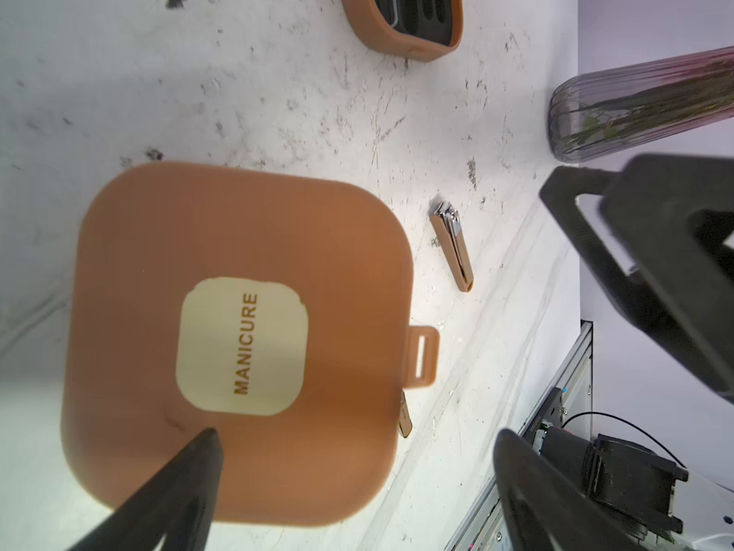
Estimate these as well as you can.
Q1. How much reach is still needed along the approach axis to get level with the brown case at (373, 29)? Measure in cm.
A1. Still 16.6 cm.

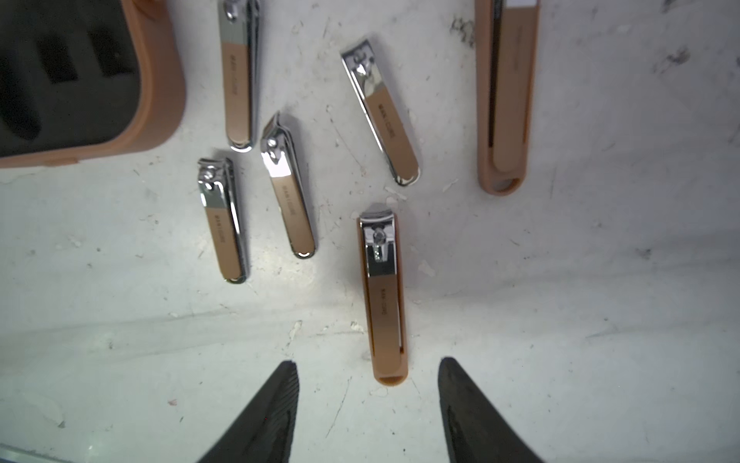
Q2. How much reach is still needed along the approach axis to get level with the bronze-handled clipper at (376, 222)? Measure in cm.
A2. Still 4.0 cm.

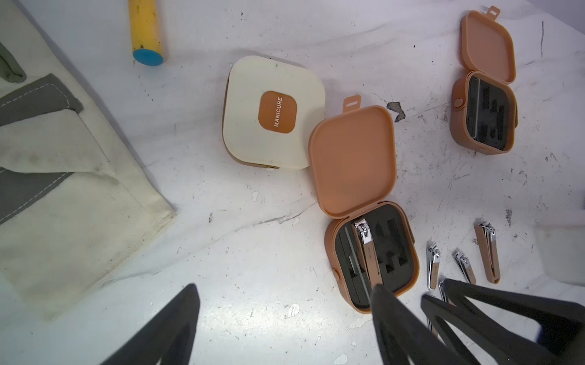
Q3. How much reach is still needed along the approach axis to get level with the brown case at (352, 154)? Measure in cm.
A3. Still 16.1 cm.

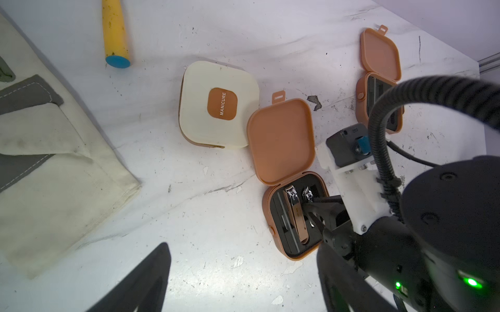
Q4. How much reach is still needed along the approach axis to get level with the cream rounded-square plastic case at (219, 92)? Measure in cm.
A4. Still 18.8 cm.

